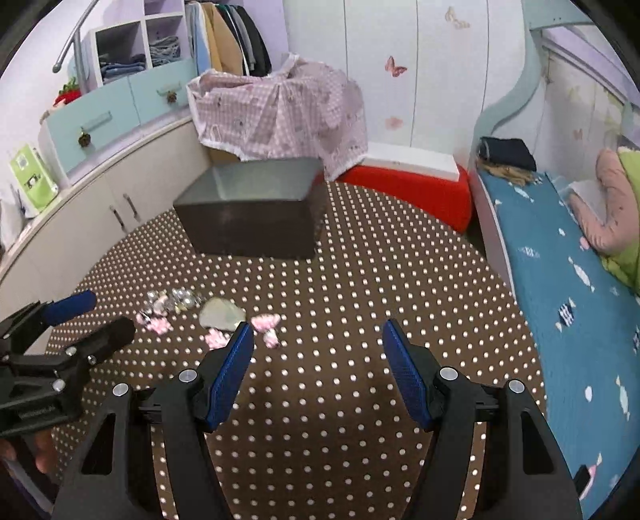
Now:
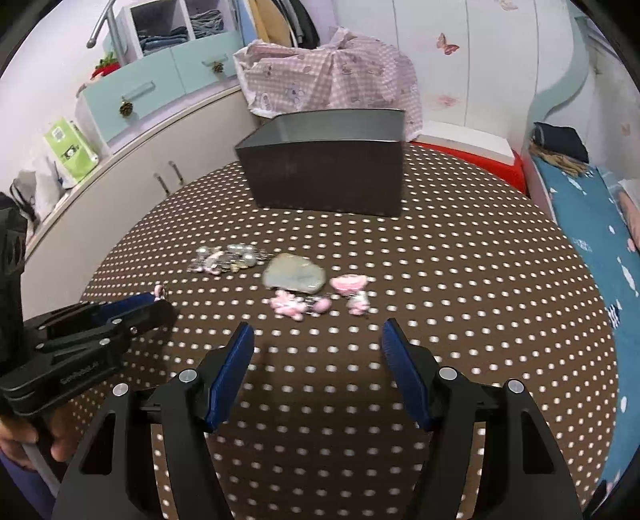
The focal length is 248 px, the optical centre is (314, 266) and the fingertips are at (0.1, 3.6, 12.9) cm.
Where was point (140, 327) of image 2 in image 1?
[98, 356]
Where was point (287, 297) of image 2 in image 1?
[217, 335]
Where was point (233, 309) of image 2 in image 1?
[177, 344]
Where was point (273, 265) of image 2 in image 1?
[206, 308]
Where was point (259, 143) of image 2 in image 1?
[194, 199]
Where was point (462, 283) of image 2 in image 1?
[363, 316]
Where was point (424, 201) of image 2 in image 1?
[338, 241]
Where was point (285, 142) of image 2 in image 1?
[215, 199]
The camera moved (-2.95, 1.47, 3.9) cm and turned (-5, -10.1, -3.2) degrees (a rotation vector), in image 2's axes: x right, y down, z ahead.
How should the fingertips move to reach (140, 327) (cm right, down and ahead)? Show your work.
Match in image 1: (98, 356)
Lens distortion: too large to triangulate
Depth ≈ 13.2 cm
Right of the camera ≈ -11.7 cm
Down from the camera ≈ 4.1 cm
Offset = (right, down, depth) − fingertips = (-11.7, 4.1, 13.2) − (0.1, 3.6, 12.9) = (-11.8, 0.5, 0.3) cm
Would the fingertips close on that exact spot? no
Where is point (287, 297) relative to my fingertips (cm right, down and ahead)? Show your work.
Match in image 1: (217, 335)
Lens distortion: too large to triangulate
Depth ≈ 16.0 cm
Right of the camera = (x − centre x) × depth ÷ focal length = (287 − 314) × 16.0 ÷ 248 = -1.7 cm
Down from the camera = (y − centre y) × depth ÷ focal length = (297 − 266) × 16.0 ÷ 248 = 2.0 cm
Offset = (right, down, depth) − fingertips = (-1.7, 2.0, 16.0) − (0.1, 3.6, 12.9) = (-1.8, -1.6, 3.1) cm
Would the fingertips close on that exact spot? no
